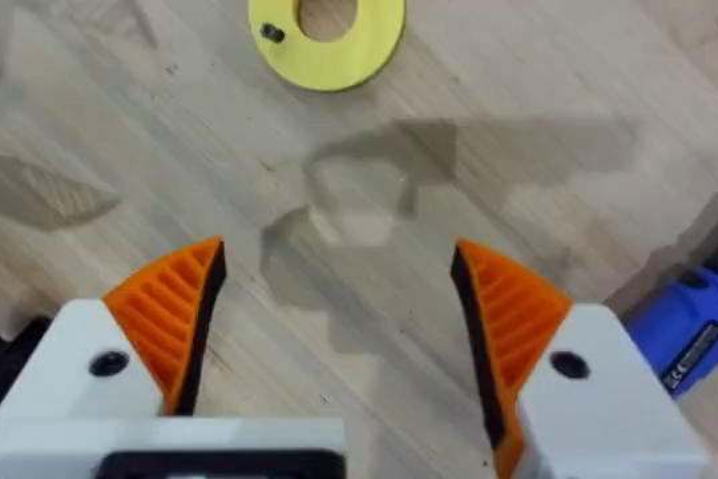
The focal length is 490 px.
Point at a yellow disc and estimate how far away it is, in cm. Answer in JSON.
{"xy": [327, 27], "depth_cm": 28.9}
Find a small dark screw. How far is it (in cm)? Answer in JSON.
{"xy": [271, 32], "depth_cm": 26.8}
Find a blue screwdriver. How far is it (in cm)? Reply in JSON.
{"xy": [693, 319], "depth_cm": 26.1}
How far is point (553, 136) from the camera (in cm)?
28.8
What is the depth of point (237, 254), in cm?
32.8
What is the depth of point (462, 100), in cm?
29.0
